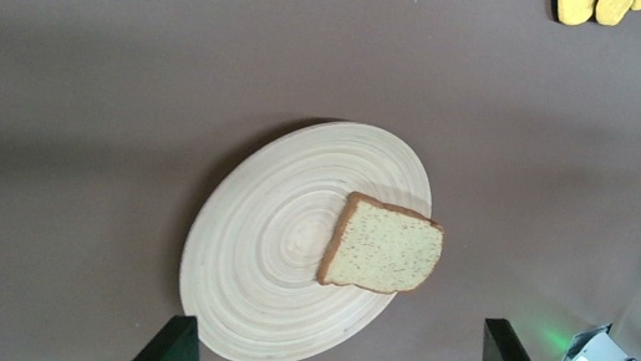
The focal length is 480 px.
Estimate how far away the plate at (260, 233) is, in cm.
50.0
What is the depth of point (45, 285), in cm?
41.5
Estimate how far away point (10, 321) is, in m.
0.41
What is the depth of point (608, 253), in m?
1.06
